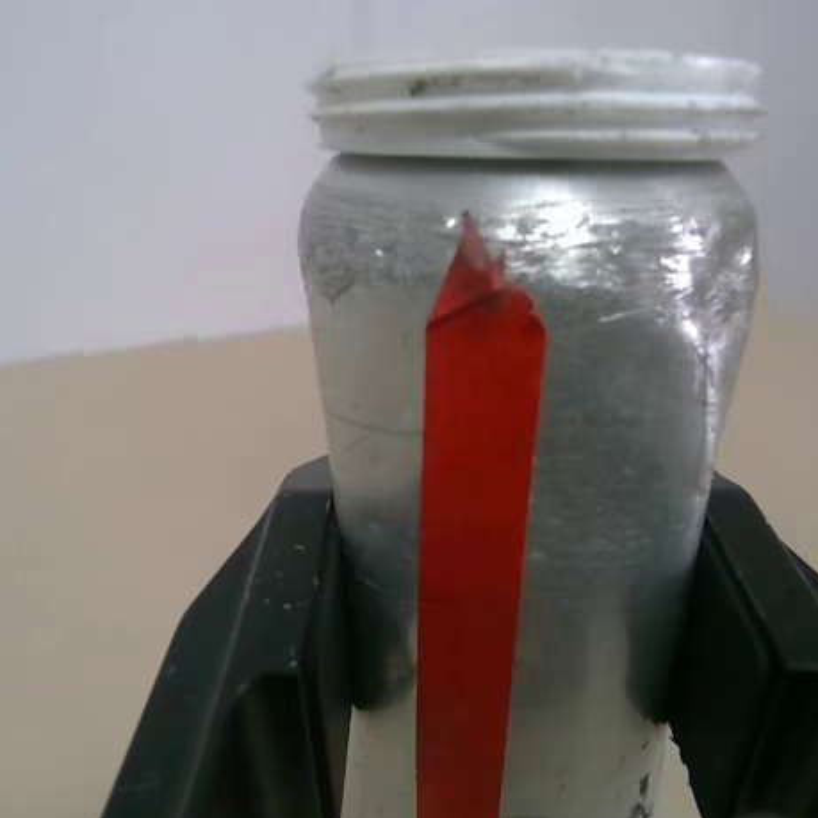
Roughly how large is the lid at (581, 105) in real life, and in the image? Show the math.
True span ≈ 3.9 cm
Edge pixels: (316, 105), (760, 105)
Apparent span = 760 - 316 = 444 px
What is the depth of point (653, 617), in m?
0.068
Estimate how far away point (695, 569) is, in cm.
7.1
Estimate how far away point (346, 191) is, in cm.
6.3
